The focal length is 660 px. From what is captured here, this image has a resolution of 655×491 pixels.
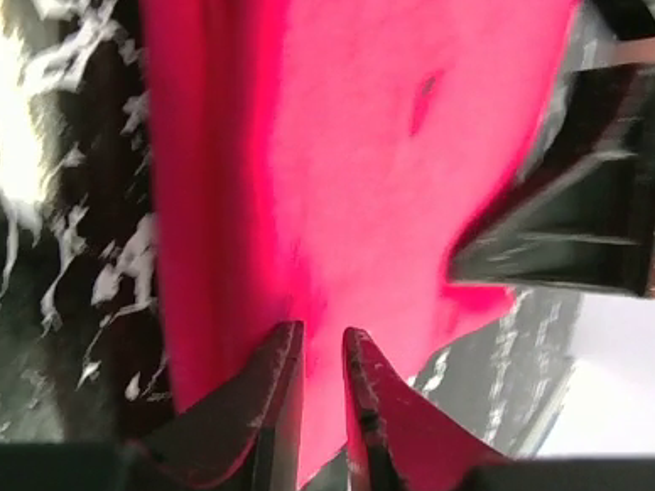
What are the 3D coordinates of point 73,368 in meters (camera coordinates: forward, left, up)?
(0.139, 0.054, -0.026)

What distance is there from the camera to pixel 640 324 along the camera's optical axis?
758mm

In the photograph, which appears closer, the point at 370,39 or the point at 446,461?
the point at 446,461

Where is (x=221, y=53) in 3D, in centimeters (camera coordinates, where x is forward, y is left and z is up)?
(11.8, 1.9, 3.4)

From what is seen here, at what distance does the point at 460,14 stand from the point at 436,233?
0.080 metres

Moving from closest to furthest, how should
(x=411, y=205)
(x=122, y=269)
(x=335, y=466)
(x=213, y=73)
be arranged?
(x=213, y=73), (x=122, y=269), (x=411, y=205), (x=335, y=466)

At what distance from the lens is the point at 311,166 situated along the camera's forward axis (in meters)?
0.146

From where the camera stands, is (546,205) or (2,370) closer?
(2,370)

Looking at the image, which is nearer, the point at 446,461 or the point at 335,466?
the point at 446,461

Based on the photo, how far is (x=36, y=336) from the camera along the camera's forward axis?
129 mm

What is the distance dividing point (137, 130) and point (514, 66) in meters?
0.146

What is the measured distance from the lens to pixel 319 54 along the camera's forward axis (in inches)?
5.25

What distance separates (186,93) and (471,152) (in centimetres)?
13.5

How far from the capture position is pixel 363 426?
3.57 inches

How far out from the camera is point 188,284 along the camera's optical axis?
13.9 centimetres

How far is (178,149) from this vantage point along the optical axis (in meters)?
0.127

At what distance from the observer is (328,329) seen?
0.177 meters

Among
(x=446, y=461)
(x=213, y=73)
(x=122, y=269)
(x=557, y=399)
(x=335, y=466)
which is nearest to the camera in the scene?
(x=446, y=461)

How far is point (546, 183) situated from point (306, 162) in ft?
0.558

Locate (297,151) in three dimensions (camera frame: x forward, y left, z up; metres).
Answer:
(0.139, 0.006, 0.020)

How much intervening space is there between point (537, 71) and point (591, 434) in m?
0.733

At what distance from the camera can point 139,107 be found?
133mm

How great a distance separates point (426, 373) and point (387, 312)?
0.136 meters
